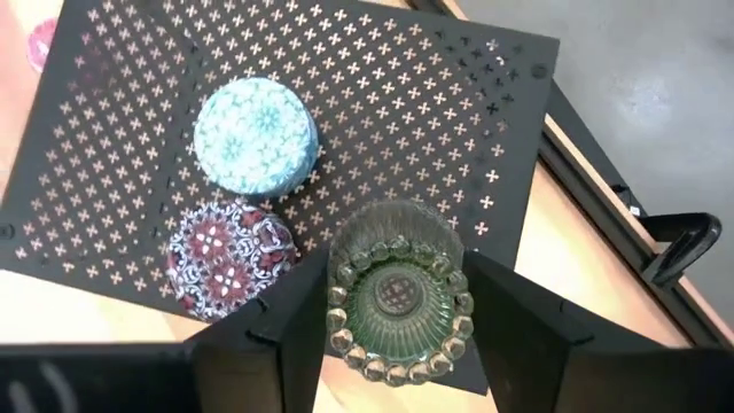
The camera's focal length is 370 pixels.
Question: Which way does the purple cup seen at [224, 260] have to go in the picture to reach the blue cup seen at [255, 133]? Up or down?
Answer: Up

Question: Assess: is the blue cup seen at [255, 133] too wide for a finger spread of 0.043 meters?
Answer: Yes

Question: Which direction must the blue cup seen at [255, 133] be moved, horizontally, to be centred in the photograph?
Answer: Right

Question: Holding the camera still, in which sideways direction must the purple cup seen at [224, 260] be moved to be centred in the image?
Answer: Right

